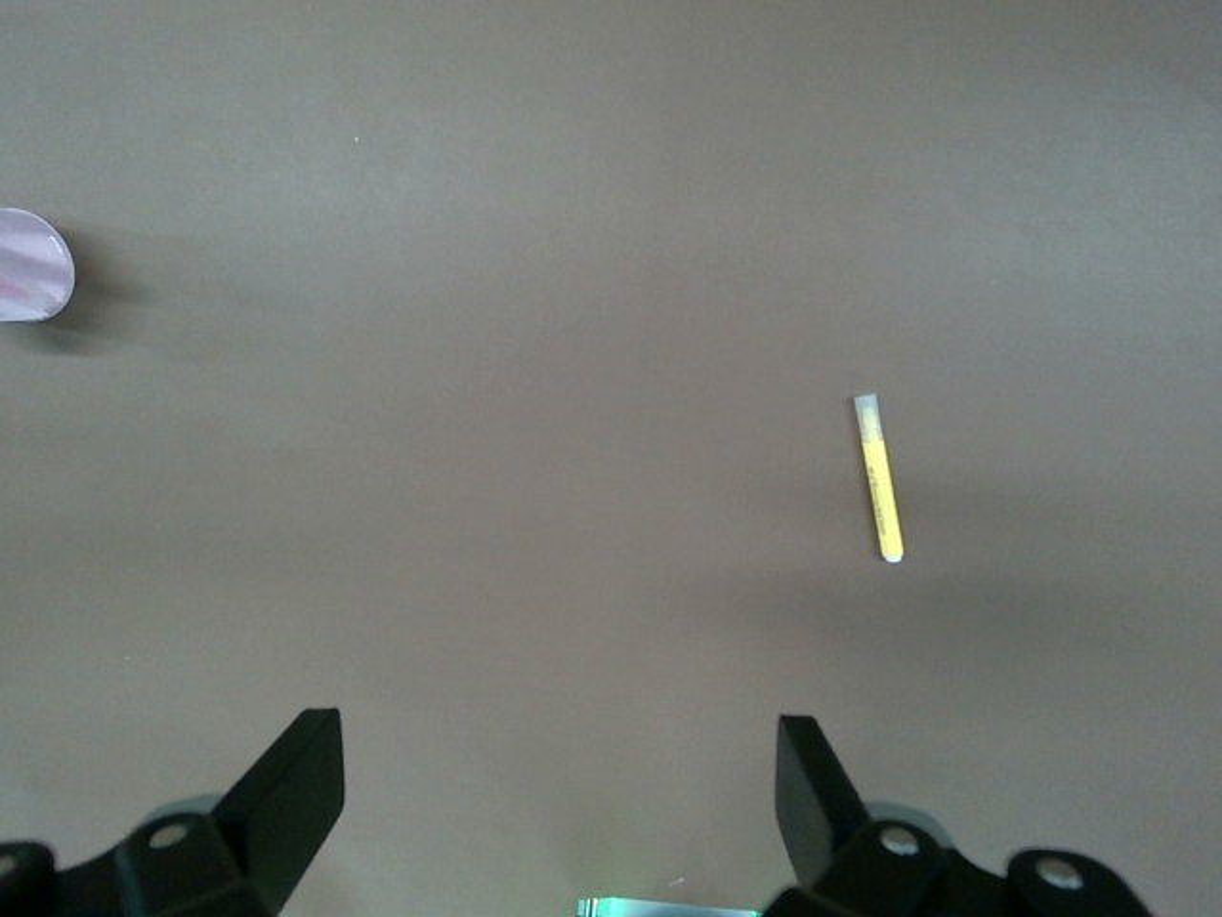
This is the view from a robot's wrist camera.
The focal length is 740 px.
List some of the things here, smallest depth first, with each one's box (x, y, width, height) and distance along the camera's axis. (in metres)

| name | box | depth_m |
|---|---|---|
| light purple round object | [0, 208, 74, 113] | 0.521 |
| yellow tube | [855, 394, 48, 170] | 0.553 |

